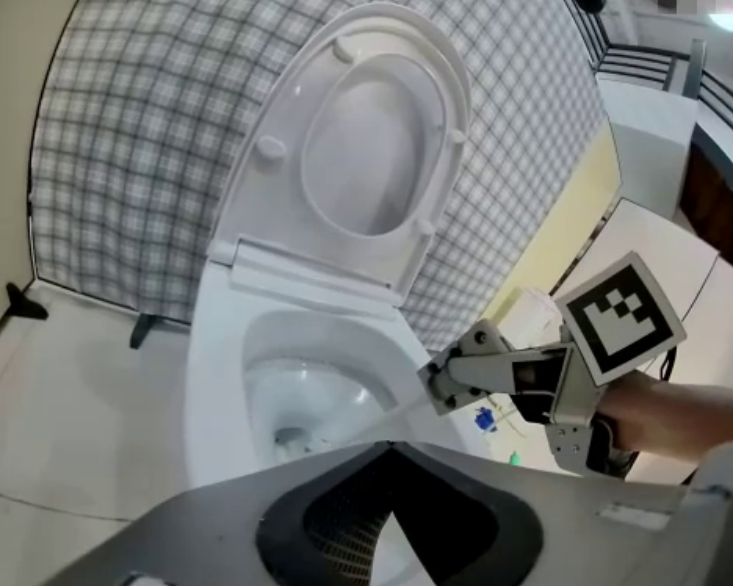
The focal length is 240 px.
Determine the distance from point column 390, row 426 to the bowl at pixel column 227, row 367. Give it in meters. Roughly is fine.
0.30

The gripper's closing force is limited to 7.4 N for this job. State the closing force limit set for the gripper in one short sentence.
The gripper's closing force limit is 7.4 N.

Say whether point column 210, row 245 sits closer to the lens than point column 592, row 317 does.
No

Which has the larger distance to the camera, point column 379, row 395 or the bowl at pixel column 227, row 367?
point column 379, row 395

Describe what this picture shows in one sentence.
A white toilet with its lid and seat raised stands in front of a grey and white checked cloth, while a hand holds a metal device with a black-and-white square marker at the right.

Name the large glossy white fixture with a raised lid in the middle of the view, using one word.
Toilet

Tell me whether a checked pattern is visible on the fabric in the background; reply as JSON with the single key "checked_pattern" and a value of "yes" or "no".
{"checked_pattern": "yes"}

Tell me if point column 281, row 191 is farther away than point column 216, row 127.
No

